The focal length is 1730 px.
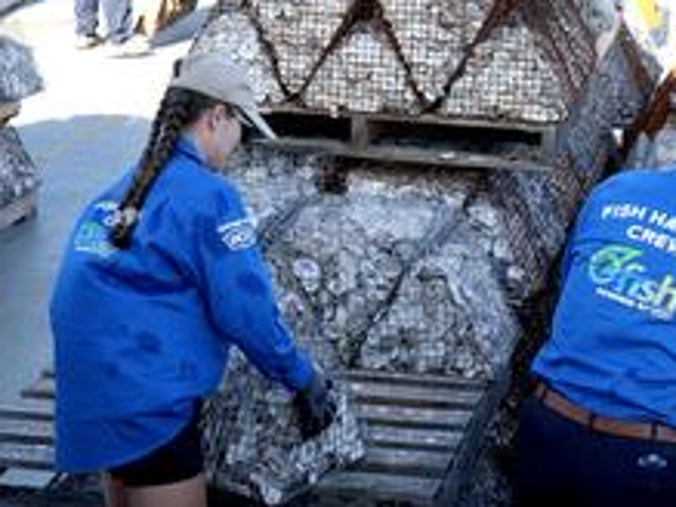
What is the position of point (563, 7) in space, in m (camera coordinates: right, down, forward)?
(0.87, -0.94, 6.66)

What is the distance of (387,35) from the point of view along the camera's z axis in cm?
615

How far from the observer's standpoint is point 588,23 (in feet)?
22.9

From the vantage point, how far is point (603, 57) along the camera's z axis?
744 cm

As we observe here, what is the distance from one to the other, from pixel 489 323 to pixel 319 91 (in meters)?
1.10

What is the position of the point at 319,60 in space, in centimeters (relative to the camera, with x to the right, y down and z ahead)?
(-7, -69, 620)

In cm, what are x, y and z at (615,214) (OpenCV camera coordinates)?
(72, -10, 451)

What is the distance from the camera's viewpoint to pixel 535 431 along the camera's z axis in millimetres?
4422

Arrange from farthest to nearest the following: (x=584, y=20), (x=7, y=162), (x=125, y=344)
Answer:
(x=7, y=162), (x=584, y=20), (x=125, y=344)

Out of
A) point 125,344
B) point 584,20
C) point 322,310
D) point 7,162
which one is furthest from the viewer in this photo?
point 7,162

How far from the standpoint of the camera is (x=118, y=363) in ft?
14.2

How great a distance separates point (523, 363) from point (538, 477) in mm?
2005

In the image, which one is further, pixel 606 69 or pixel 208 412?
pixel 606 69

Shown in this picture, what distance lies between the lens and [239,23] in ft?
20.5

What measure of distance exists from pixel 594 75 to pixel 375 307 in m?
1.97

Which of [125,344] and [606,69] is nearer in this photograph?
[125,344]

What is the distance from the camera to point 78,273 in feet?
14.3

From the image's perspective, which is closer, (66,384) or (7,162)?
(66,384)

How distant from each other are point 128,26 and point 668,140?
7.82 m

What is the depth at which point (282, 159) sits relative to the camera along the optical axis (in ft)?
21.2

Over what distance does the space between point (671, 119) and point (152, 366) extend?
398 centimetres

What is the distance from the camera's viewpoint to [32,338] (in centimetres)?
835

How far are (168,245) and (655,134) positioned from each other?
3697 mm
